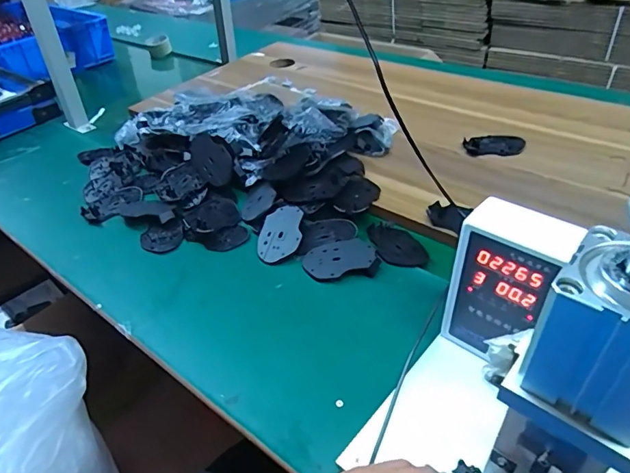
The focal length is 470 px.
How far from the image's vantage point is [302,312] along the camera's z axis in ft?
2.196

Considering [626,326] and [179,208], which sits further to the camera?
[179,208]

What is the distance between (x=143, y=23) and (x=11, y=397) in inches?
76.83

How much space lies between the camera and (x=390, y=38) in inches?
81.54

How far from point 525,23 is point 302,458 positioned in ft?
5.711

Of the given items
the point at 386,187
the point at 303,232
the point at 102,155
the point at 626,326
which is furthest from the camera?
the point at 102,155

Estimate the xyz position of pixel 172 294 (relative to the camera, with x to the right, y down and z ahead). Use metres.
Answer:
(-0.216, 0.088, 0.699)

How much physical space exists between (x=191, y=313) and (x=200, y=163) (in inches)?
13.30

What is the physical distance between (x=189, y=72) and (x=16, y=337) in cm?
124.9

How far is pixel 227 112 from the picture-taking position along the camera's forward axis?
918 millimetres

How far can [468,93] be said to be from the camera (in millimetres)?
1185

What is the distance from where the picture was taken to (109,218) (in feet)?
2.809

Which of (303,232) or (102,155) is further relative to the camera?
(102,155)

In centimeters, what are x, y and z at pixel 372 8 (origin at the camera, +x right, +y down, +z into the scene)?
(24.3, -97.7, 202.7)

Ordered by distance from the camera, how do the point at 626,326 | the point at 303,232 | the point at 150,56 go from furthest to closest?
the point at 150,56 → the point at 303,232 → the point at 626,326

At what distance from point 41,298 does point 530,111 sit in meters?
1.352

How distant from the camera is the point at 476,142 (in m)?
0.962

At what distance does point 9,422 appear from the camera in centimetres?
72.3

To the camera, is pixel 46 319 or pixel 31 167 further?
pixel 46 319

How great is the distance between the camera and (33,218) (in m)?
0.880

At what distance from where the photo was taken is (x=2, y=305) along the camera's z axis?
1.242m

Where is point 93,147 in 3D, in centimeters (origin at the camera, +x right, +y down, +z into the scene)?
(-53.0, -21.2, 108.4)

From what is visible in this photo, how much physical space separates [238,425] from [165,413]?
2.394 feet
